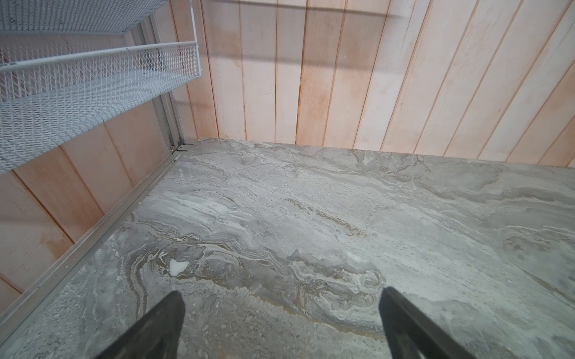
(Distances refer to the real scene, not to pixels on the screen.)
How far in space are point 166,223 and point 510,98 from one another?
651mm

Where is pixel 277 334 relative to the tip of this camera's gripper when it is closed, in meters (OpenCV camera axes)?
(-0.005, 0.074, 0.081)

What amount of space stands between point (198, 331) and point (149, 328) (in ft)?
0.43

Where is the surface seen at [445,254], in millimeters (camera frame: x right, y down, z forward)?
(197, 81, 244)

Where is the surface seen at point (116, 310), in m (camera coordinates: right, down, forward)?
(-0.154, 0.110, 0.187)

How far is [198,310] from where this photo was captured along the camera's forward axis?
0.618 ft

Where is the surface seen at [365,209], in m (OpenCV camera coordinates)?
(0.123, 0.037, 0.300)

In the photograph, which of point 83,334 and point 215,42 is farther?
point 215,42

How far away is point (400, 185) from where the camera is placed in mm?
347

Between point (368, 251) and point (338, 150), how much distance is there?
24.4 centimetres

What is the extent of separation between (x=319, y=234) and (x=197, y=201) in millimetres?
183

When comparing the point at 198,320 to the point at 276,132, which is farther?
the point at 276,132

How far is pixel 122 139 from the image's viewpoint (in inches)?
12.84

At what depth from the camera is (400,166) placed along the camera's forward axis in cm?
39.3

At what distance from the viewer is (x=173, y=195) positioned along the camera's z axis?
31.2 centimetres

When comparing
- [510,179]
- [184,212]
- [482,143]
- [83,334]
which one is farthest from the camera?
[482,143]

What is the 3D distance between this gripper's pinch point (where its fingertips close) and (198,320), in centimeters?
13.3

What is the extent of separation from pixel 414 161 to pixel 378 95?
14.5 centimetres

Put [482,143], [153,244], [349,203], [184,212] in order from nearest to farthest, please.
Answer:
1. [153,244]
2. [184,212]
3. [349,203]
4. [482,143]

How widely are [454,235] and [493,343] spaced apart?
0.391ft

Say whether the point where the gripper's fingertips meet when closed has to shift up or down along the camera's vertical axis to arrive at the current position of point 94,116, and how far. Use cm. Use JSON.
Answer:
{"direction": "up", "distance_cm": 10.4}

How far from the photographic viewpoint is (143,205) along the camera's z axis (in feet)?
0.96

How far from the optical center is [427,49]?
36.2 cm

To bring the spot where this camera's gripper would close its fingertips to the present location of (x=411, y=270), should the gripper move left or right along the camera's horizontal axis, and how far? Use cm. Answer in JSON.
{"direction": "right", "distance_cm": 14.5}

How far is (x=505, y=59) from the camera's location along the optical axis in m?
0.36

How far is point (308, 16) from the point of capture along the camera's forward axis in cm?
34.7
